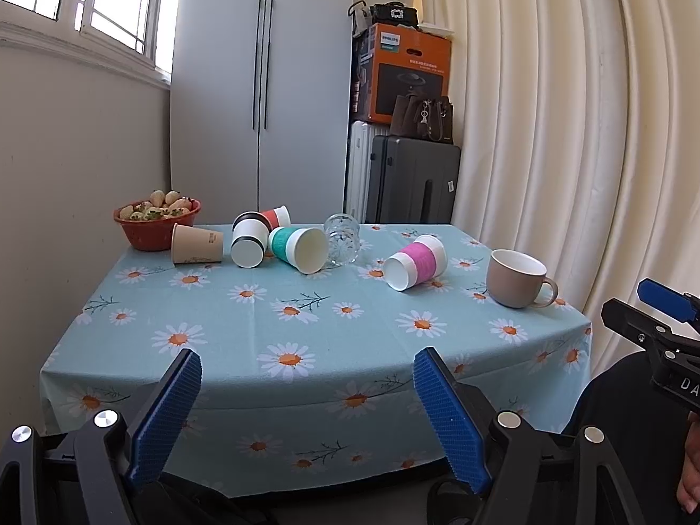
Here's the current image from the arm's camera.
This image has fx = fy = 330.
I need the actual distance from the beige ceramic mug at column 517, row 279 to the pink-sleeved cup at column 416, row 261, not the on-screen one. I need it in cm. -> 15.9cm
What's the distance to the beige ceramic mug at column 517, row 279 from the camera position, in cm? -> 41.2cm
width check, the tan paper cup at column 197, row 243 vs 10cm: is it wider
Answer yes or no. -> no
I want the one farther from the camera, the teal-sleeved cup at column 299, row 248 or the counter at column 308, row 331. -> the teal-sleeved cup
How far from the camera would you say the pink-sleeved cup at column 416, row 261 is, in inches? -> 18.4in
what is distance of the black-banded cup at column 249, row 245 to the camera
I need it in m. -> 0.518m
